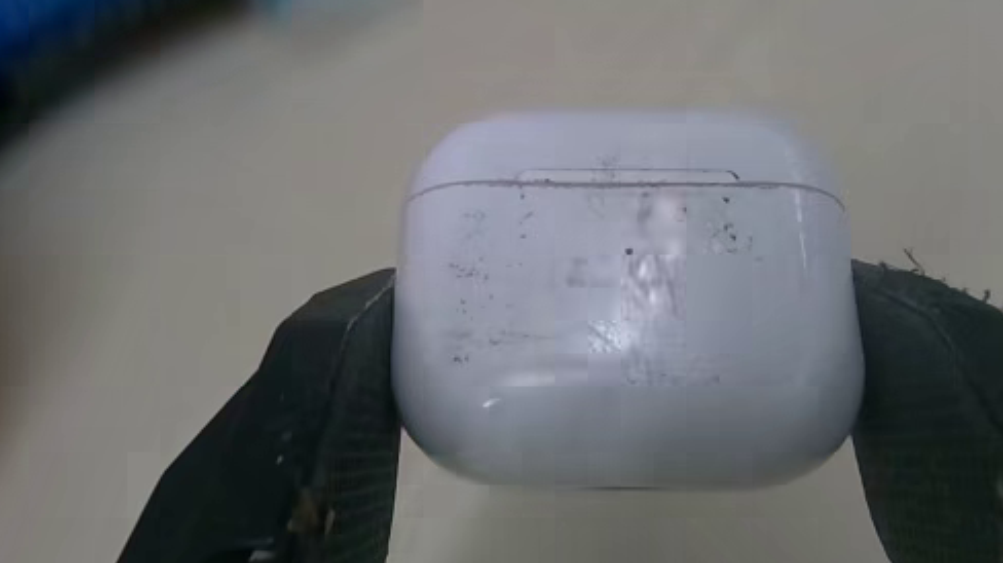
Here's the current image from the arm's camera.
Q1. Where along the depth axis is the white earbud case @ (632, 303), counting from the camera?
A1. 8.2 cm.

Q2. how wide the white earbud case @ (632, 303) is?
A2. 4.9 cm.

